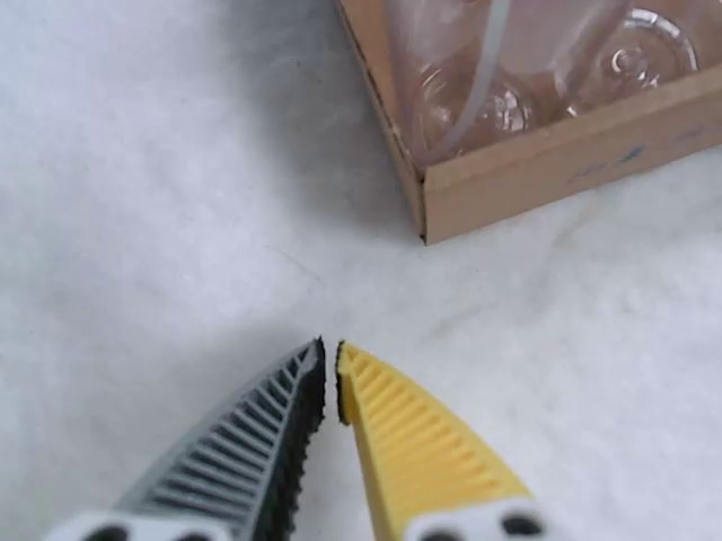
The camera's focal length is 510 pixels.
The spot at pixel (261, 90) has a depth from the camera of 202 millimeters.
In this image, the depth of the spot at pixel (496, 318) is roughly 174 millimeters.
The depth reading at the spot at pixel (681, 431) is 161 millimeters.
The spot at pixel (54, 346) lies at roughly 188 millimeters from the camera.
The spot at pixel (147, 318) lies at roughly 188 millimeters from the camera.
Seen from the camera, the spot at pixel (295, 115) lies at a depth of 198 millimeters.
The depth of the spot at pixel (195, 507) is 83 millimeters.
